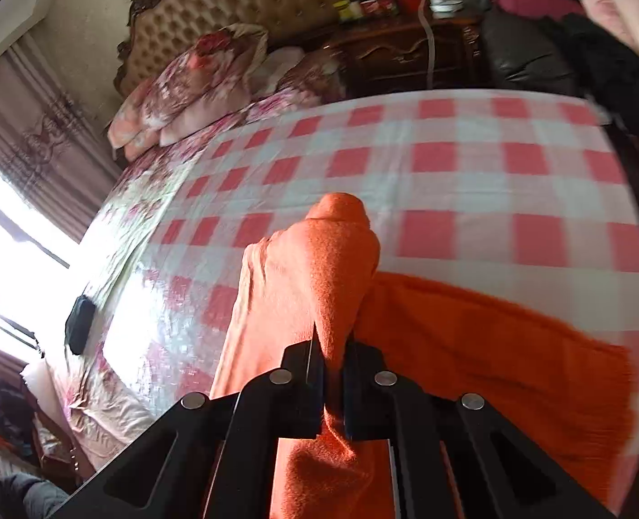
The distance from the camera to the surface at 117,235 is 1060 mm.
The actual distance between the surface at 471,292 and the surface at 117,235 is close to 1386 mm.
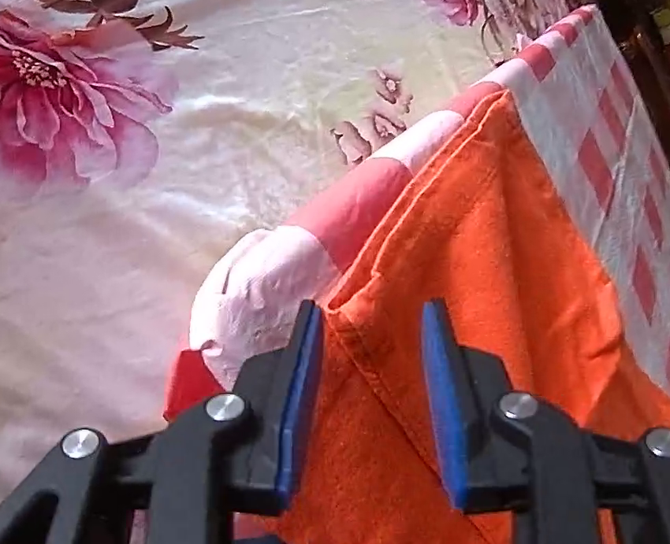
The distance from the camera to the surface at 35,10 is 209 mm.
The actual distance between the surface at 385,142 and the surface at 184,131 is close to 170 mm.
